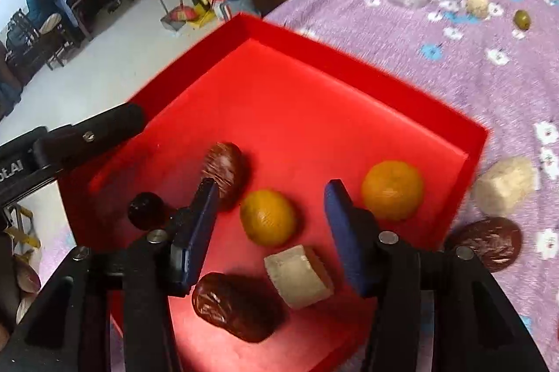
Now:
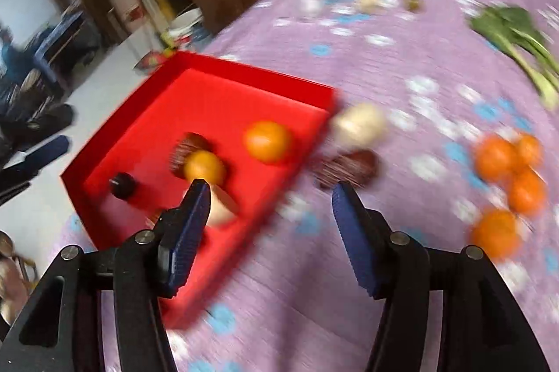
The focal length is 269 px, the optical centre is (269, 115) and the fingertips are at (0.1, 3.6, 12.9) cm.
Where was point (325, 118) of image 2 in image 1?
[462, 164]
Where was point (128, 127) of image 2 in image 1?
[167, 104]
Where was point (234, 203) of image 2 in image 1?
[325, 271]
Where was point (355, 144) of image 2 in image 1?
[497, 210]
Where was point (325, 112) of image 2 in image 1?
[464, 156]
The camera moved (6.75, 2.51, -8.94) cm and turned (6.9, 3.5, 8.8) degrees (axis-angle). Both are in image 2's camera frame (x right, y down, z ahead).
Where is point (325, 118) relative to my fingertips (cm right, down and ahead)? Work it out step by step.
In image 1: (462, 164)
Lens distortion: too large to triangulate
Depth by eye ≈ 21.2 cm
Right of the camera = (x - centre x) × depth / focal length = (325 - 269) × 21.2 / 269 = 4.4 cm
Down from the camera = (y - centre y) × depth / focal length = (118 - 115) × 21.2 / 269 = 0.2 cm
From the fingertips = (right, down, depth) - fingertips = (4.4, 0.2, 21.2) - (0.1, 3.6, 12.9) = (4.3, -3.4, 8.3) cm
Would closing now pinch that exact spot? no
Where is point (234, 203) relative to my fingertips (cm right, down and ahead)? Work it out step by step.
In image 1: (325, 271)
Lens distortion: too large to triangulate
Depth by eye ≈ 20.6 cm
Right of the camera ≈ -2.8 cm
Down from the camera ≈ 7.1 cm
From the fingertips = (right, down, depth) - fingertips = (-2.8, 7.1, 20.6) - (0.1, 3.6, 12.9) = (-2.9, 3.5, 7.7) cm
Would closing now pinch that exact spot? no
